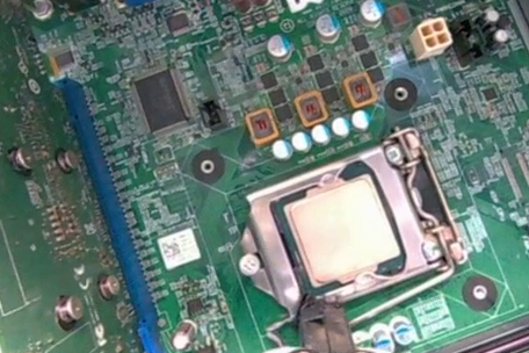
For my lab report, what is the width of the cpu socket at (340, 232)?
60 mm
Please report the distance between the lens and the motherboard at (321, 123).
166 mm
